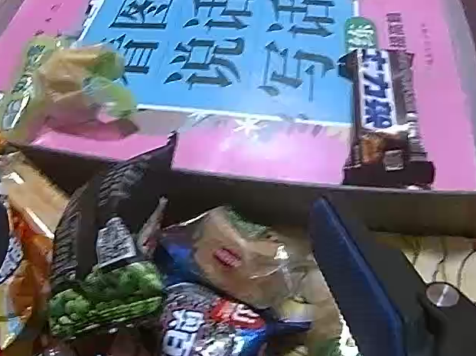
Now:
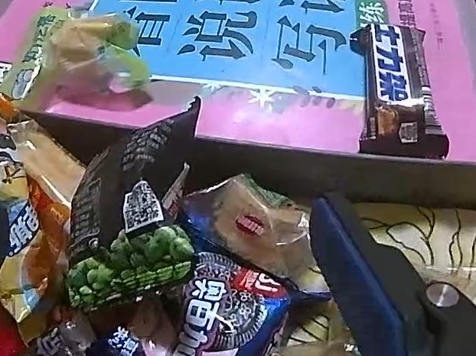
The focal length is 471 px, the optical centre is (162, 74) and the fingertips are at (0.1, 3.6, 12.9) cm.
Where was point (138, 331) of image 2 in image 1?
out of view
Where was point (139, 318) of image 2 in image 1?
[117, 347]
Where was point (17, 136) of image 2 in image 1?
[2, 168]
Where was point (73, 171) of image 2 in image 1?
[58, 202]
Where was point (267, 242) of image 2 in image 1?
[243, 275]
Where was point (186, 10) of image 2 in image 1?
[174, 37]
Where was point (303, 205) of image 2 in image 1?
[283, 236]
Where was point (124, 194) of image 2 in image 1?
[98, 230]
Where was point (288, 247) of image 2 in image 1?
[264, 279]
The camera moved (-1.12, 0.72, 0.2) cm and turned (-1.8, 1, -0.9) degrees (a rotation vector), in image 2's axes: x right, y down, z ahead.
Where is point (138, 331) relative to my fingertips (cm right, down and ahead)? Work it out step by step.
Same point in image 1: out of view, so can't triangulate
Estimated depth ~ 13.7 cm
Right of the camera ~ -0.8 cm
Down from the camera ~ 8.4 cm
From the fingertips = (right, down, depth) - fingertips = (-0.8, 8.4, 13.7) - (0.1, 3.6, 12.9) = (-0.9, 4.8, 0.8) cm
Would closing now pinch that exact spot? no
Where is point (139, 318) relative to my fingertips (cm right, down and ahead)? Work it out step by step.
Same point in image 1: (117, 347)
Lens distortion: too large to triangulate
Estimated depth ~ 13.9 cm
Right of the camera ~ -0.7 cm
Down from the camera ~ 8.0 cm
From the fingertips = (right, down, depth) - fingertips = (-0.7, 8.0, 13.9) - (0.1, 3.6, 12.9) = (-0.8, 4.4, 1.0) cm
Would closing now pinch that exact spot? no
